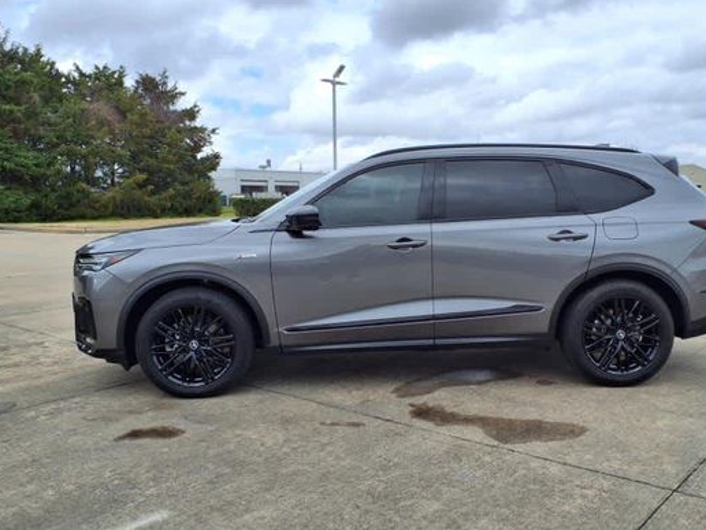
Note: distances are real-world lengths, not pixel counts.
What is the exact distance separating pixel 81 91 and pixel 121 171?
8.31 meters

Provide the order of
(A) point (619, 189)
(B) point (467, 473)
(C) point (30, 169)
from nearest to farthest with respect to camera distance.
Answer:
(B) point (467, 473) → (A) point (619, 189) → (C) point (30, 169)

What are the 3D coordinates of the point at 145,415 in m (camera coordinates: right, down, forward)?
(-1.36, 0.99, 4.73)

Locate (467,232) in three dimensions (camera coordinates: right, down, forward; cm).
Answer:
(81, -23, 498)

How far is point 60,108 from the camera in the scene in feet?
126

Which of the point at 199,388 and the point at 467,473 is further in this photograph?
the point at 199,388

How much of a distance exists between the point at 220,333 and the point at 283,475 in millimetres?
1566

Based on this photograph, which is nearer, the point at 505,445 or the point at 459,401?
the point at 505,445

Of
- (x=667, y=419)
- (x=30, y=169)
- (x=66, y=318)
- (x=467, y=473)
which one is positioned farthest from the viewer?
(x=30, y=169)

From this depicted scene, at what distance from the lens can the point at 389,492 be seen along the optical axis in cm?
344

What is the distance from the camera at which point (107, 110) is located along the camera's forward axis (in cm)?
4308

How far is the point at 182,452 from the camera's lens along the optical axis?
4043 millimetres

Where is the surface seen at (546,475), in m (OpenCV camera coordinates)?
(0.98, 1.07, 3.56)

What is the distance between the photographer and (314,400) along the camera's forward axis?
4955 millimetres

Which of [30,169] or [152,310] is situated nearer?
[152,310]

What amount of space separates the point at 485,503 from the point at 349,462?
83cm

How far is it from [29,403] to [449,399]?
2958 mm

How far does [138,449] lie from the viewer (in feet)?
13.5

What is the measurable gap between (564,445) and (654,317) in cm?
159

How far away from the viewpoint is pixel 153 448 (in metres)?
4.13

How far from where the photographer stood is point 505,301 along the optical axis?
5.00 m

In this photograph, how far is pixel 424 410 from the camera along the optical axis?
4.66 meters

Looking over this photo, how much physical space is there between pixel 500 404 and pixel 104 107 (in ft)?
140
